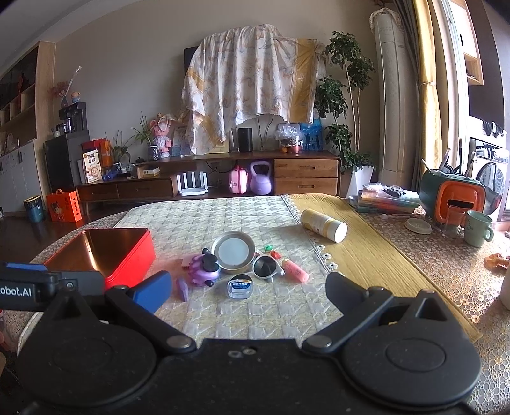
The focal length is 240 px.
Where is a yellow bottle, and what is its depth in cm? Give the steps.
Pixel: (324, 225)
Edge pixels: (319, 234), (328, 215)
Size in pixels = √((328 - 319)² + (234 - 215)²) = 21 px
True size ≈ 4.5 cm
Distance = focal length × true size / size in pixels = 240 × 4.5 / 21 = 51.4 cm
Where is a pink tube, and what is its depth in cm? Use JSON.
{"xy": [295, 271], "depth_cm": 37.8}
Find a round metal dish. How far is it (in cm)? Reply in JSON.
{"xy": [234, 252], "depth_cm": 40.9}
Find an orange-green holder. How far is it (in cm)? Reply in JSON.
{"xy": [452, 198], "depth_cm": 46.4}
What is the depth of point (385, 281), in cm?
34.7
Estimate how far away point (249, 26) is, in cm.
156.9
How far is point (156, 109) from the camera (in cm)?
195.4
